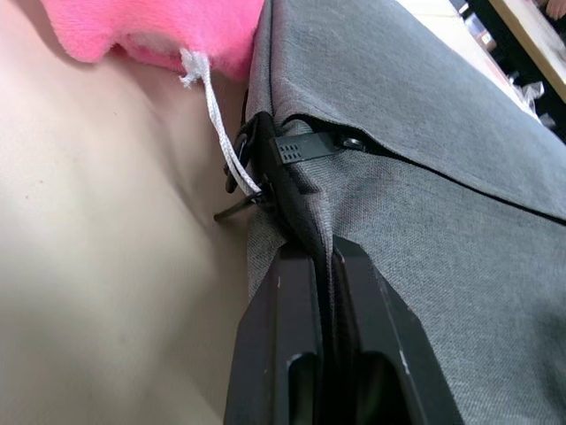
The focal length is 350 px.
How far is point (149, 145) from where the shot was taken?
12.2 centimetres

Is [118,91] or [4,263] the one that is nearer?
[4,263]

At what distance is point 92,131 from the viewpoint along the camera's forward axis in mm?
113

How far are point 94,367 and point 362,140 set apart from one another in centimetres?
10.2

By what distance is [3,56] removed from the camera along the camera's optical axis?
0.107 meters

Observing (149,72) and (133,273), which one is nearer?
(133,273)

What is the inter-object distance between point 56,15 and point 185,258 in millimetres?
85

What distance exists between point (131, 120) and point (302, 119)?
0.061m

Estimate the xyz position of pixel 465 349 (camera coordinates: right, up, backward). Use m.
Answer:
(0.055, -0.041, -0.104)

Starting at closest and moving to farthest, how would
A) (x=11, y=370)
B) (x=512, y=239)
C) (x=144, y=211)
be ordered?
1. (x=11, y=370)
2. (x=144, y=211)
3. (x=512, y=239)

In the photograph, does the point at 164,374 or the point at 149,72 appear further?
the point at 149,72

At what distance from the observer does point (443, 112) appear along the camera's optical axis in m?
0.168

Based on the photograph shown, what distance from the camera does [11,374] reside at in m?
0.077

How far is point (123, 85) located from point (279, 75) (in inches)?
2.30

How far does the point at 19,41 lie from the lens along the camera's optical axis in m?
0.112

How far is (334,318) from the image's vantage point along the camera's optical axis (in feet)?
0.234

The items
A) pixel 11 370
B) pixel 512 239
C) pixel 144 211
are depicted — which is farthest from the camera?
pixel 512 239

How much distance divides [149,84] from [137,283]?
0.258 ft

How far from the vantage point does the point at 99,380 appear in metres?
0.085

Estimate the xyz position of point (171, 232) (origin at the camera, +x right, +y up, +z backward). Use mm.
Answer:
(-36, -6, -111)

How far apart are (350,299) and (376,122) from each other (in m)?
0.088

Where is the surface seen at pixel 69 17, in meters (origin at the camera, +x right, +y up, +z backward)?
(-0.067, 0.061, -0.106)

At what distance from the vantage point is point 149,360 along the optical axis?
0.302 ft
